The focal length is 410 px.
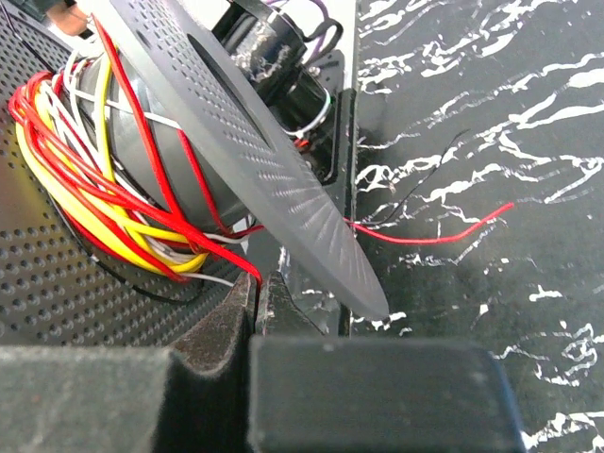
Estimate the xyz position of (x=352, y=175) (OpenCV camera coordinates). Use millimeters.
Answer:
(47, -48, 390)

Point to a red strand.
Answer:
(208, 203)

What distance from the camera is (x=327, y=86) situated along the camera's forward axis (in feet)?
1.576

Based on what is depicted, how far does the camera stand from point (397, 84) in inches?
16.21

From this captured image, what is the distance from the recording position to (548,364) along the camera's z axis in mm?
228

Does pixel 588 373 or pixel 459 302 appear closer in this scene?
pixel 588 373

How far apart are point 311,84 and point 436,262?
0.233 m

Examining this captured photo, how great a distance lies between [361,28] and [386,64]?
9.3cm

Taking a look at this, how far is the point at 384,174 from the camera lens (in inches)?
14.44

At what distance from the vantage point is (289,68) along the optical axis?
384mm

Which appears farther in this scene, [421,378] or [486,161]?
[486,161]

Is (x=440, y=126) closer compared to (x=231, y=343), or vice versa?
(x=231, y=343)

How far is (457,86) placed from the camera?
0.363 m

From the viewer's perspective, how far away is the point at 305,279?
36.9 centimetres

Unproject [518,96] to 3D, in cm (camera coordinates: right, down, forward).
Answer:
(16.6, -9.9, 32.0)

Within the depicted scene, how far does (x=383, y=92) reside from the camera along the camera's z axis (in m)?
0.419

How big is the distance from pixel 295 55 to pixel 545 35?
0.205 meters

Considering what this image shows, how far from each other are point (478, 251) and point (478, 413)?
0.272 metres
